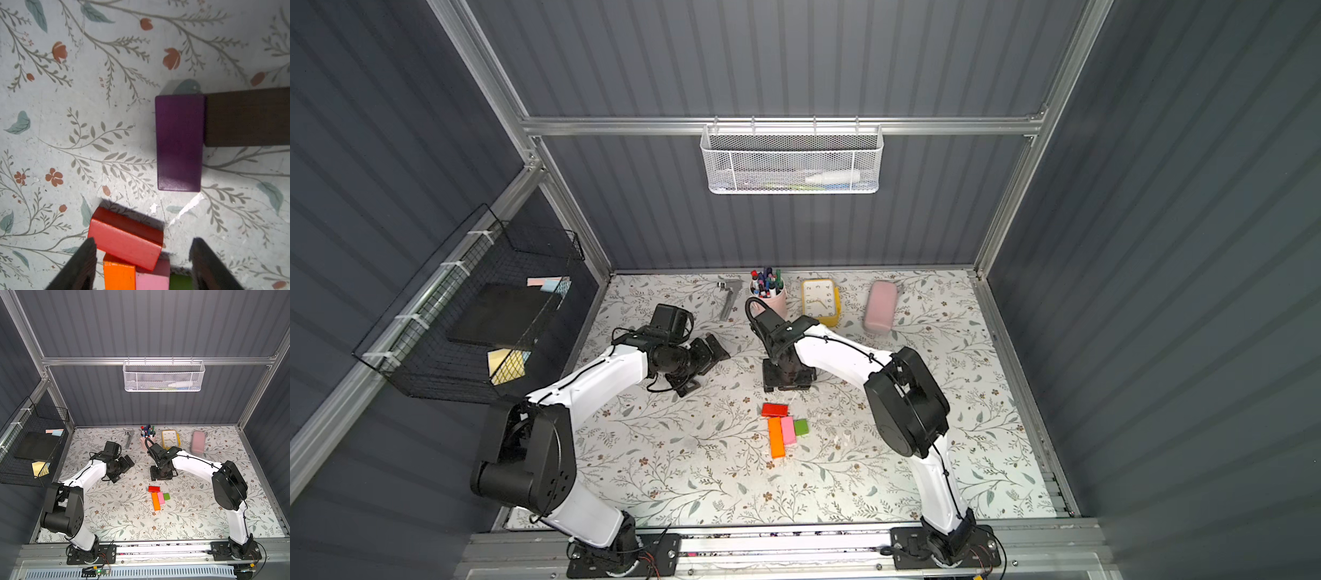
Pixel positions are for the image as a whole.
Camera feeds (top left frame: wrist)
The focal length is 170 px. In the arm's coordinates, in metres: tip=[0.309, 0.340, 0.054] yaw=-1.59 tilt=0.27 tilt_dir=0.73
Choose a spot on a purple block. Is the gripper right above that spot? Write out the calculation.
Purple block: at (178, 142)
Spot straight below the gripper: (158, 202)
Offset right in the image ≈ 0.014 m
Offset up in the image ≈ 0.049 m
Image right, in the arm's axes = (cos(yaw), sin(yaw)) = (cos(-1.59), sin(-1.59)) = (-0.019, -1.000)
Image up, in the arm's axes = (-sin(yaw), cos(yaw)) = (1.000, -0.019)
Move = offset right × image right + offset up × image up = 0.014 × (-0.019, -1.000) + 0.049 × (1.000, -0.019) = (0.049, -0.015) m
New position = tip + move = (0.309, 0.340) + (0.049, -0.015) = (0.358, 0.325) m
Length of the move = √(0.049² + (-0.015)²) = 0.051 m
Lined up (within 0.02 m)? 0.051 ≥ 0.02, so no
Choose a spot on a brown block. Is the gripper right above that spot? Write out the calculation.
Brown block: at (264, 116)
Spot straight below the gripper: (158, 202)
Offset right in the image ≈ 0.059 m
Offset up in the image ≈ 0.065 m
Image right, in the arm's axes = (cos(yaw), sin(yaw)) = (cos(-1.59), sin(-1.59)) = (-0.019, -1.000)
Image up, in the arm's axes = (-sin(yaw), cos(yaw)) = (1.000, -0.019)
Move = offset right × image right + offset up × image up = 0.059 × (-0.019, -1.000) + 0.065 × (1.000, -0.019) = (0.064, -0.060) m
New position = tip + move = (0.309, 0.340) + (0.064, -0.060) = (0.373, 0.280) m
Length of the move = √(0.064² + (-0.060)²) = 0.088 m
Lined up (within 0.02 m)? 0.088 ≥ 0.02, so no
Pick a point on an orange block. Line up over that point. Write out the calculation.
Orange block: at (119, 283)
Spot straight below the gripper: (158, 202)
Offset right in the image ≈ -0.032 m
Offset up in the image ≈ -0.073 m
Image right, in the arm's axes = (cos(yaw), sin(yaw)) = (cos(-1.59), sin(-1.59)) = (-0.019, -1.000)
Image up, in the arm's axes = (-sin(yaw), cos(yaw)) = (1.000, -0.019)
Move = offset right × image right + offset up × image up = -0.032 × (-0.019, -1.000) + (-0.073) × (1.000, -0.019) = (-0.072, 0.033) m
New position = tip + move = (0.309, 0.340) + (-0.072, 0.033) = (0.237, 0.373) m
Length of the move = √((-0.072)² + 0.033²) = 0.079 m
Lined up to begin with (within 0.02 m)? 0.079 ≥ 0.02, so no
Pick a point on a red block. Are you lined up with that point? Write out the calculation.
Red block: at (125, 238)
Spot straight below the gripper: (158, 202)
Offset right in the image ≈ -0.024 m
Offset up in the image ≈ -0.025 m
Image right, in the arm's axes = (cos(yaw), sin(yaw)) = (cos(-1.59), sin(-1.59)) = (-0.019, -1.000)
Image up, in the arm's axes = (-sin(yaw), cos(yaw)) = (1.000, -0.019)
Move = offset right × image right + offset up × image up = -0.024 × (-0.019, -1.000) + (-0.025) × (1.000, -0.019) = (-0.025, 0.024) m
New position = tip + move = (0.309, 0.340) + (-0.025, 0.024) = (0.284, 0.364) m
Length of the move = √((-0.025)² + 0.024²) = 0.035 m
Lined up (within 0.02 m)? 0.035 ≥ 0.02, so no
